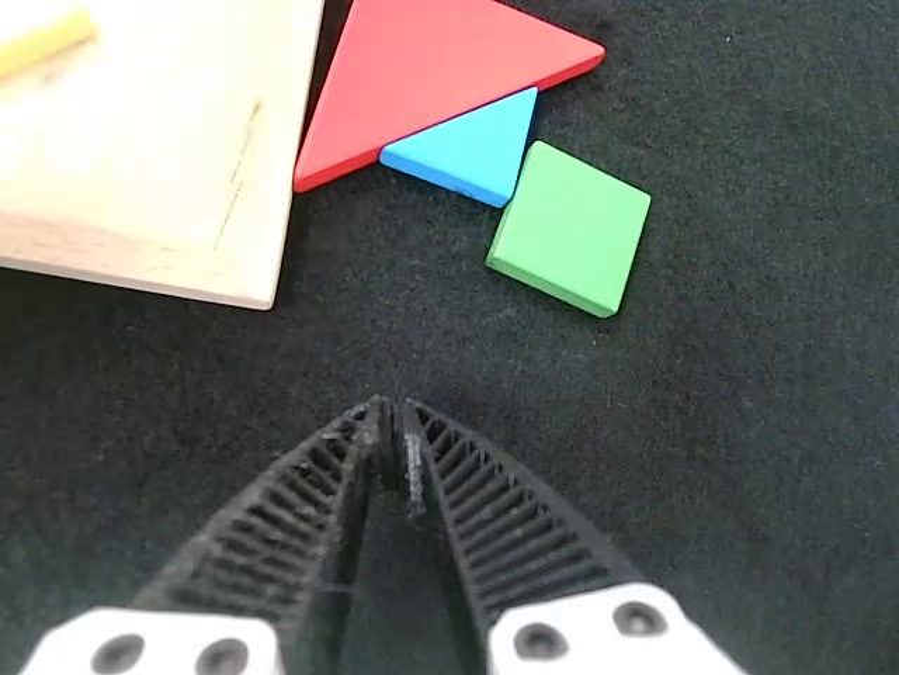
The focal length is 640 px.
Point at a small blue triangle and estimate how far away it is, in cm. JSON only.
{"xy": [471, 148], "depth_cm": 16.5}
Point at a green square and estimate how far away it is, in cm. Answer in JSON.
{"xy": [569, 229], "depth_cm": 16.4}
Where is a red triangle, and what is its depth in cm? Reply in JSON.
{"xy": [437, 72], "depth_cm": 16.8}
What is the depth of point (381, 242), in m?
0.157
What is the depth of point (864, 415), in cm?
18.3
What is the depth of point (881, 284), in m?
0.193
